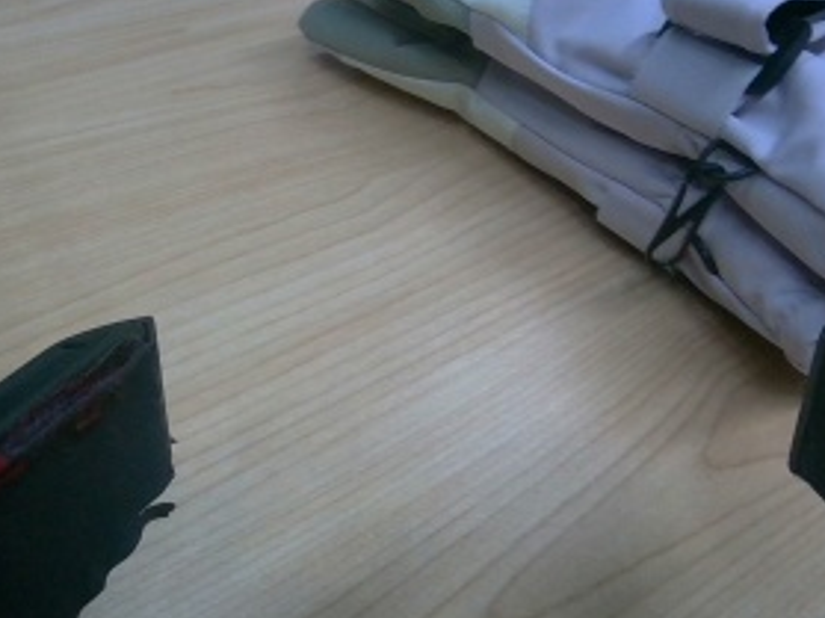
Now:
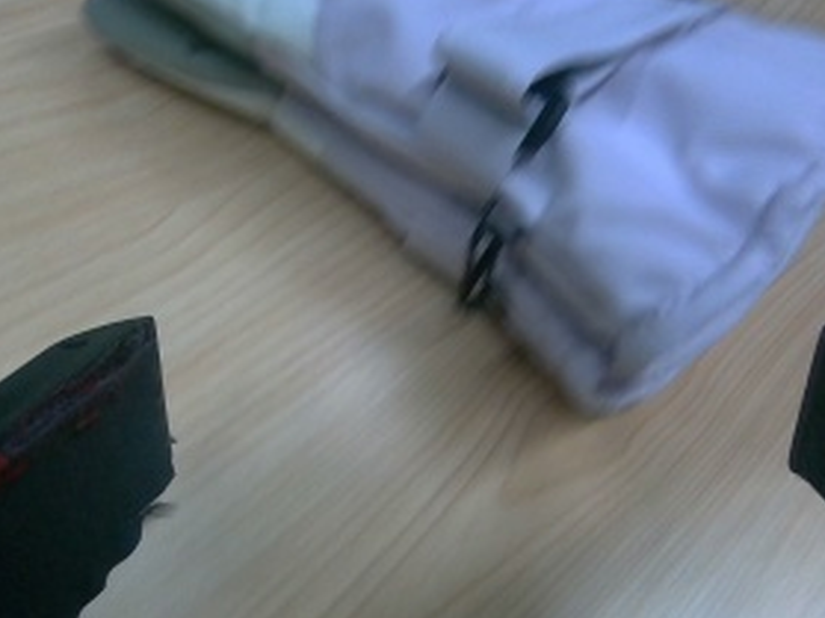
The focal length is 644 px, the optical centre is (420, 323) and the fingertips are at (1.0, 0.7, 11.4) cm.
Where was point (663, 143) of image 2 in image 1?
out of view
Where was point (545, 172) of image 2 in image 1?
[775, 113]
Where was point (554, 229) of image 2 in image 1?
[789, 160]
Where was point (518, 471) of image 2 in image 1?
[721, 439]
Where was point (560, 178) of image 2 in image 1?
[794, 115]
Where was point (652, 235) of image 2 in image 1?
out of view
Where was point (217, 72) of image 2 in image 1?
[418, 64]
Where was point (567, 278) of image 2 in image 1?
[804, 208]
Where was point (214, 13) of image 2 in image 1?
out of view
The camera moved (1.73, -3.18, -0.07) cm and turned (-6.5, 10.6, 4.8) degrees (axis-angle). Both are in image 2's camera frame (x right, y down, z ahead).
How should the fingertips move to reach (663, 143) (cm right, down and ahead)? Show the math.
In image 1: out of view, so can't triangulate
Depth ≈ 13.7 cm
Right of the camera = (x − centre x) × depth / focal length = (663 − 420) × 13.7 / 644 = 5.2 cm
Down from the camera = (y − centre y) × depth / focal length = (143 − 323) × 13.7 / 644 = -3.8 cm
Offset = (right, down, depth) − fingertips = (5.2, -3.8, 13.7) − (1.0, 0.7, 11.4) = (4.2, -4.5, 2.3) cm
If I closed now, would that point be between the fingertips? no
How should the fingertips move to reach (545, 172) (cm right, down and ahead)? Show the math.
In image 1: (775, 113)
Lens distortion: small
Corrected for the turn = (775, 113) rotated by (6.5, -10.6, -4.8) degrees = (624, 25)
Shift in y = 25 − 172 = -147 px
Pixels from centre = 25 − 323 = -298 px
Depth = (focal length × move down − pixels from centre × move ahead) / shift = (644 × (-3.18) − (-298) × (-0.07)) / (-147) = (-2047.92 − 20.86) / (-147) = -2068.78 / (-147) = 14.1 cm
Right of the camera = (x − centre x) × depth / focal length = (545 − 420) × 14.1 / 644 = 2.7 cm
Down from the camera = (y − centre y) × depth / focal length = (172 − 323) × 14.1 / 644 = -3.3 cm
Offset = (right, down, depth) − fingertips = (2.7, -3.3, 14.1) − (1.0, 0.7, 11.4) = (1.7, -4.0, 2.7) cm
If I closed now, would that point be between the fingertips? no
